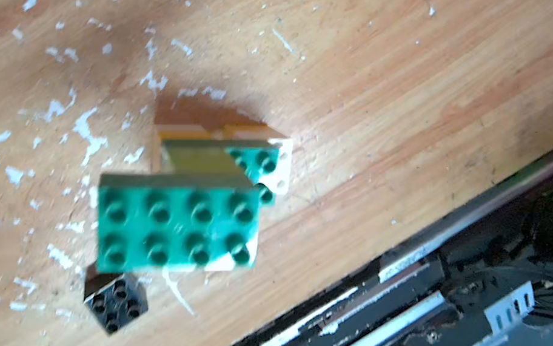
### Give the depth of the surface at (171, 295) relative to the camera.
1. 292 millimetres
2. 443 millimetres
1.

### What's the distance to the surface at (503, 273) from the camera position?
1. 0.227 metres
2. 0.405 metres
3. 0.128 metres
2.

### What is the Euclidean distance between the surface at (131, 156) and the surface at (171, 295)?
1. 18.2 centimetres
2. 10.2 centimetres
2.

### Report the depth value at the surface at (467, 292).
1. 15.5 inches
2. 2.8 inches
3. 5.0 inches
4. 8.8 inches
1.

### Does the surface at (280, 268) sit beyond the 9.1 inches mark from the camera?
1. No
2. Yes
2.

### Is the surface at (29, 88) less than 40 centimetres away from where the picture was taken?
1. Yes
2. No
1.

